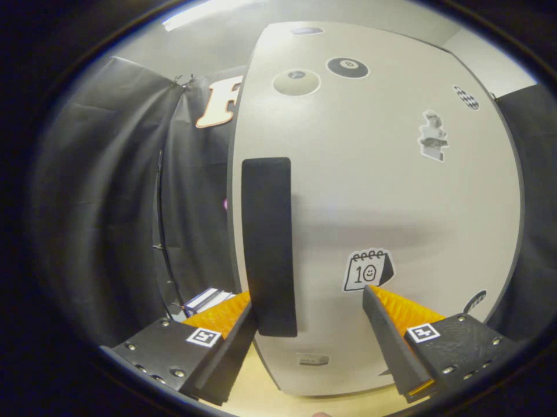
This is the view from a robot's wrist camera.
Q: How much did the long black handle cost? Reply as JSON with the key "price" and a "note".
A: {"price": null, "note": "The photo doesn't show what the handle cost, so I can't tell."}
Q: What's the distance from my viewpoint to the point at (274, 305)? Tell me briefly.
A: Looks like 11.2 centimeters.
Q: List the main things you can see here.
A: White door, black handle, stickers, gripper fingers, black curtain
Q: I need to know: is the point at (328, 209) nearer the camera than the point at (159, 258) is?
A: Yes.
Q: Work out how far the white cabinet door near (380, 190) is from the camera's viewpoint. Tell me briefly.
A: About 13.2 centimeters from the camera.
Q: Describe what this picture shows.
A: A gripper with orange and black fingers is in front of a white door that has a long black handle and several stickers, with black curtains behind it.
